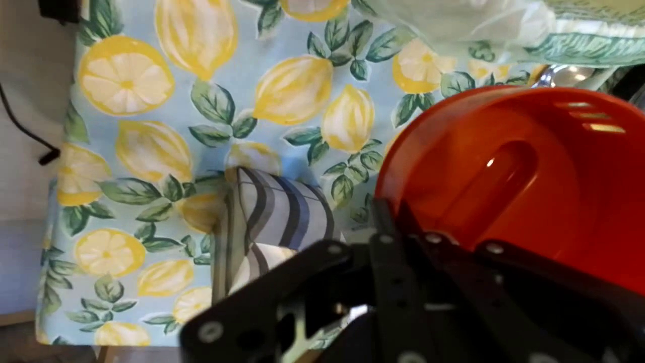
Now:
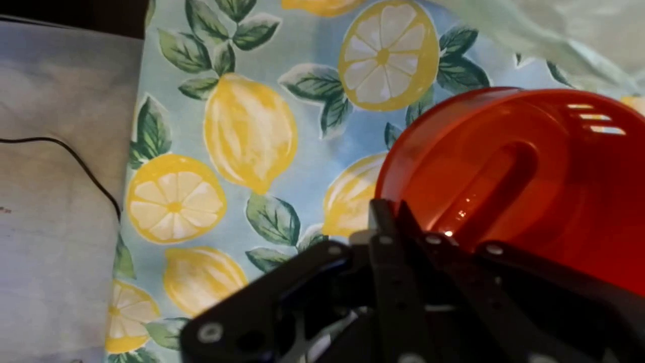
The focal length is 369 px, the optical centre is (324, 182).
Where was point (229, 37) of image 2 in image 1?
out of view
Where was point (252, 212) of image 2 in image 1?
[196, 95]
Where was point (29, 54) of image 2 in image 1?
out of view
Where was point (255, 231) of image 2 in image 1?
[198, 111]
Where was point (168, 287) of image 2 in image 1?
[118, 151]
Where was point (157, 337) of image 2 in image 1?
[109, 192]
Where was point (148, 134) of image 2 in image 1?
[101, 15]
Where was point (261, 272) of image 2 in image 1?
[201, 144]
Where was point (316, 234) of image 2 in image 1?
[248, 116]
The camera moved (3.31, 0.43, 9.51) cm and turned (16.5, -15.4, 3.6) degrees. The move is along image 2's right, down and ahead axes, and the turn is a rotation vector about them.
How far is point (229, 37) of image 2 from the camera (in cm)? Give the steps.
In image 1: out of view, so can't triangulate
Depth by eye ≈ 26.0 cm
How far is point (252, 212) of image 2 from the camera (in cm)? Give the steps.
In image 1: (196, 95)
Lens distortion: small
Corrected for the turn = (196, 95) rotated by (-16.5, 15.4, -3.6) degrees = (301, 210)
Parallax in x = 301 - 252 = 49 px
Pixels from centre = 301 - 324 = -23 px
Depth = (focal length * move right - pixels from centre * move ahead) / parallax = (369 * 3.31 - (-23) * 9.51) / 49 = (1221.39 - (-218.73)) / 49 = 1440.12 / 49 = 29.4 cm
